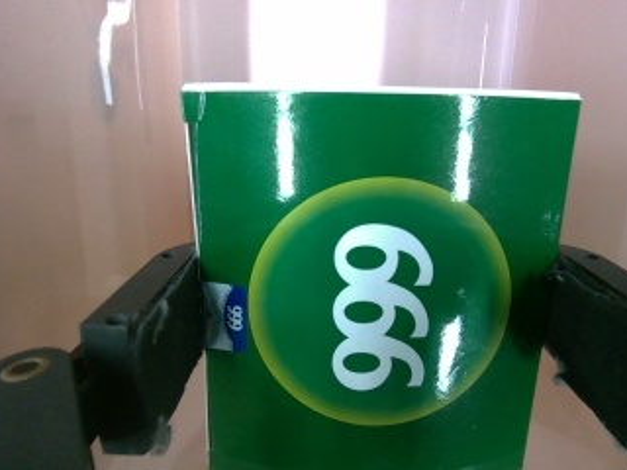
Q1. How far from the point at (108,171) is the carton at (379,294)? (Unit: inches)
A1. approximately 6.6 inches

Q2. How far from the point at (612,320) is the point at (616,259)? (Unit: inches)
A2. approximately 6.6 inches

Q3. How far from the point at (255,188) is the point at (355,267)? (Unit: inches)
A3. approximately 0.9 inches

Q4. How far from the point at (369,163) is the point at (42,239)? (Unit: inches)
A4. approximately 7.7 inches

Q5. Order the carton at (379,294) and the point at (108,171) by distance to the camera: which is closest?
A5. the carton at (379,294)

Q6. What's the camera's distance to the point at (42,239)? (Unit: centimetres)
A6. approximately 21.1 centimetres

